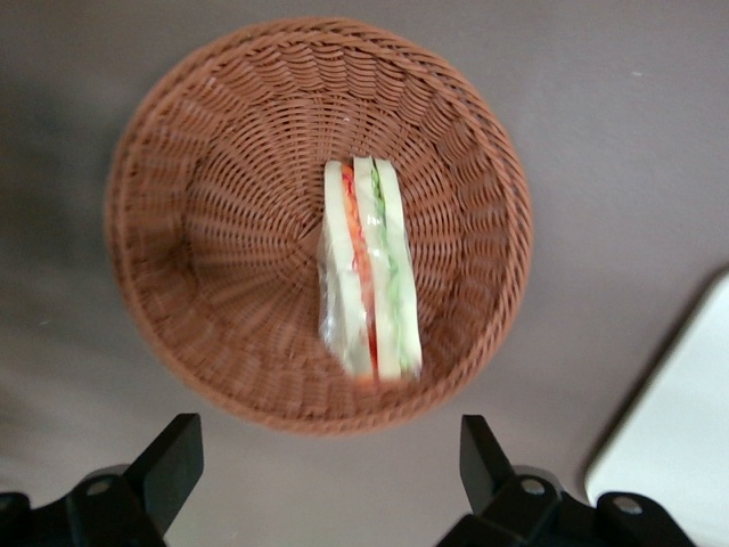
If the gripper had to move its fingertip point to the sandwich, what x, y, z displacement in m along the camera axes (x right, y down, z forward) would that be?
(0.014, -0.021, 0.093)
